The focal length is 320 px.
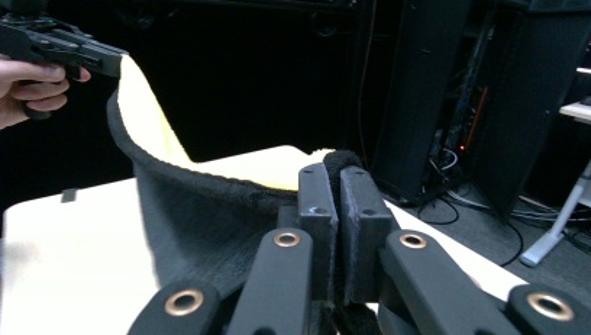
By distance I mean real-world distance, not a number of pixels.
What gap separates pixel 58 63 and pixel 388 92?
162.3cm

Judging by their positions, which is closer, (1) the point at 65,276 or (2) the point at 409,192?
(1) the point at 65,276

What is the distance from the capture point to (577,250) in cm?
169.1

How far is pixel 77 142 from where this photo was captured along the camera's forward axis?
0.91 meters

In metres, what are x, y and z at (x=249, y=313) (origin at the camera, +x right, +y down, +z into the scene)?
(-0.007, 0.023, 0.050)

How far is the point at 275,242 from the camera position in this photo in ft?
0.22

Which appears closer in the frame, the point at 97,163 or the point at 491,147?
the point at 97,163

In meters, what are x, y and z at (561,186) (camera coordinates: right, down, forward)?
(1.733, 0.122, 2.014)

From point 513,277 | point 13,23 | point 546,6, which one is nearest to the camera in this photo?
point 13,23

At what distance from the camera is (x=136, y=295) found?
0.40 meters

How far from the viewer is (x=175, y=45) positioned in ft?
3.32

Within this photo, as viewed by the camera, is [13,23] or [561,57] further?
[561,57]

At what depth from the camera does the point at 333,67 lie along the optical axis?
146.5 centimetres

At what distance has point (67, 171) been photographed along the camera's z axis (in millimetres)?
921

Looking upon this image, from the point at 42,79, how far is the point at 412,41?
1.59 meters

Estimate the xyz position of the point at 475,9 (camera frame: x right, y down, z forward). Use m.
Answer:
(0.857, -0.751, 1.467)

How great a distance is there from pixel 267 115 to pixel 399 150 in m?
0.84

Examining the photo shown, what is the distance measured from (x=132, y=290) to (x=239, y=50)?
0.95 m

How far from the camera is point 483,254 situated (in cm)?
161.2

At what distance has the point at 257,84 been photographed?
49.30 inches

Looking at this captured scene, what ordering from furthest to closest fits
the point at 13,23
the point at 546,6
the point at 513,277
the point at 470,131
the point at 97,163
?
the point at 470,131 > the point at 546,6 > the point at 97,163 > the point at 513,277 > the point at 13,23

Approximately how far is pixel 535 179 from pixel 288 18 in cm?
200.3

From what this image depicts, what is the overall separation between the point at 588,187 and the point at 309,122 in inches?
59.30
